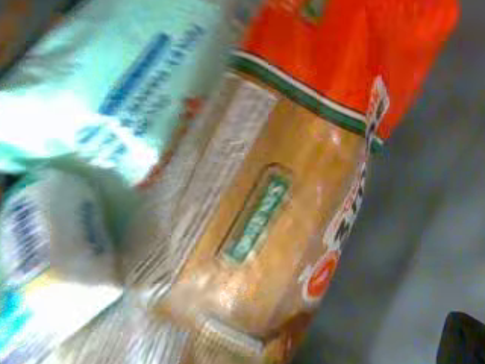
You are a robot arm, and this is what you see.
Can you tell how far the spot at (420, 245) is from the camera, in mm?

202 millimeters

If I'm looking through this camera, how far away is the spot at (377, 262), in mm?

206 millimeters

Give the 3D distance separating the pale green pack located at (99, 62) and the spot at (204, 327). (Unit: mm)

101 millimeters

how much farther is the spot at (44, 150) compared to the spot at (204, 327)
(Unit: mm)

26 millimeters

